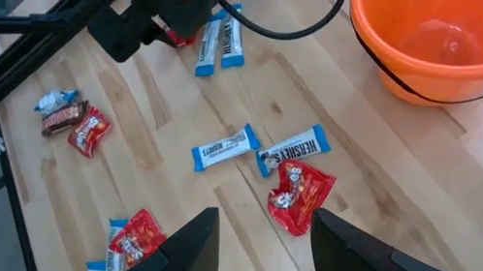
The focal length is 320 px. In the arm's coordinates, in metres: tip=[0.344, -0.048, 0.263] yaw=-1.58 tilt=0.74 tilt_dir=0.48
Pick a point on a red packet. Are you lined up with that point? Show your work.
Red packet: at (301, 193)
Going straight down, the gripper lands at: (348, 250)
Error right in the picture ~ -0.045 m
Error up in the picture ~ 0.064 m
Picture right, in the arm's axes = (cos(yaw), sin(yaw)) = (cos(-1.58), sin(-1.58)) = (-0.009, -1.000)
Picture up, in the arm's axes = (-sin(yaw), cos(yaw)) = (1.000, -0.009)
Move = error right * picture right + error up * picture up = -0.045 * (-0.009, -1.000) + 0.064 * (1.000, -0.009) = (0.064, 0.044) m
Target = tip + move = (0.344, -0.048) + (0.064, 0.044) = (0.408, -0.004) m
Distance to move = sqrt(0.064**2 + 0.044**2) = 0.078 m
Lined up (within 0.02 m)? 0.078 >= 0.02, so no
